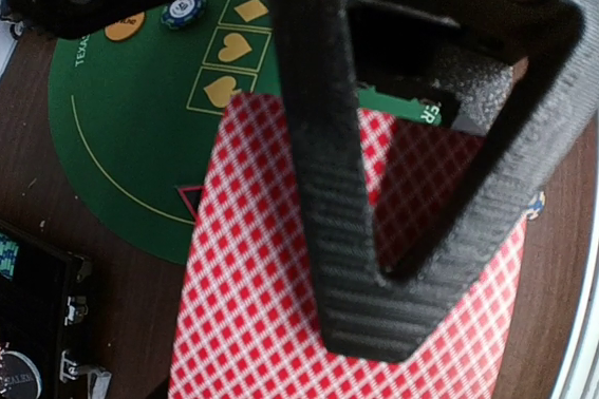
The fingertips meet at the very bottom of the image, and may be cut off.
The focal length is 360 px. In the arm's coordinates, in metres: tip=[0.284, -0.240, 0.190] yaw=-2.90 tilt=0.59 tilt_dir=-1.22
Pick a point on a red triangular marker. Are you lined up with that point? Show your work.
Red triangular marker: at (191, 193)
Spot straight below the gripper: (330, 303)
Error right in the image: about -0.111 m
Error up in the image: about 0.084 m
Image right, in the arm's axes = (cos(yaw), sin(yaw)) = (cos(-2.90), sin(-2.90)) = (-0.971, -0.239)
Image up, in the arm's axes = (-sin(yaw), cos(yaw)) = (0.239, -0.971)
Move = error right * image right + error up * image up = -0.111 * (-0.971, -0.239) + 0.084 * (0.239, -0.971) = (0.128, -0.055) m
Goal = tip + move = (0.284, -0.240) + (0.128, -0.055) = (0.412, -0.295) m
Length of the move = sqrt(0.128^2 + (-0.055)^2) = 0.139 m
Lined up (within 0.02 m)? 0.139 >= 0.02, so no
